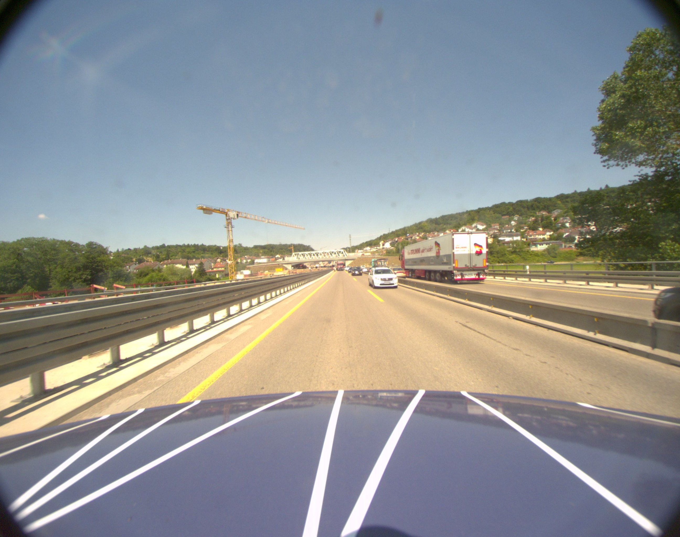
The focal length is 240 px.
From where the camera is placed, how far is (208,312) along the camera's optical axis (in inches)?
254

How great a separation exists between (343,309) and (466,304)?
465 cm

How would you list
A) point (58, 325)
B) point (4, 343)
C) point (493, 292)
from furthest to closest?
1. point (493, 292)
2. point (58, 325)
3. point (4, 343)

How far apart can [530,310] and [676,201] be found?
21294 millimetres

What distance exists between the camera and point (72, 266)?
6422 centimetres

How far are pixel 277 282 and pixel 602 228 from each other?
1055 inches

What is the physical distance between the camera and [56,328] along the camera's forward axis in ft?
9.75

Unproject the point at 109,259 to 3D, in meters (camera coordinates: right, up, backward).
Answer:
(-67.89, 3.50, -69.95)

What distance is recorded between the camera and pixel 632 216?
18.7 metres

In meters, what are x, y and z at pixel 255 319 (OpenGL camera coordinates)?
(-2.96, -1.67, -8.28)

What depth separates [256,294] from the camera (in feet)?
32.5

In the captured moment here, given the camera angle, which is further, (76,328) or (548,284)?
(548,284)

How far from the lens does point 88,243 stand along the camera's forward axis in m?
69.0

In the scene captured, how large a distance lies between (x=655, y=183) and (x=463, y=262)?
1817 centimetres

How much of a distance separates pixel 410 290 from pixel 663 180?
24204mm

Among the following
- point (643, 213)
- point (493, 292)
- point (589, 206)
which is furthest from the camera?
point (589, 206)

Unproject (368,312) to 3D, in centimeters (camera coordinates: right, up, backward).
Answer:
(100, -152, -891)

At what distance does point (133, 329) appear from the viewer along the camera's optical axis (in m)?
4.03

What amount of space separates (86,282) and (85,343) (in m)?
88.5

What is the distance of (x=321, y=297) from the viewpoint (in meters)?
14.0

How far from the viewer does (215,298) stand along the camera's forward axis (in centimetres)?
671

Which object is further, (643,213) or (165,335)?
(643,213)

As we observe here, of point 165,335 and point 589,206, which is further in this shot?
point 589,206
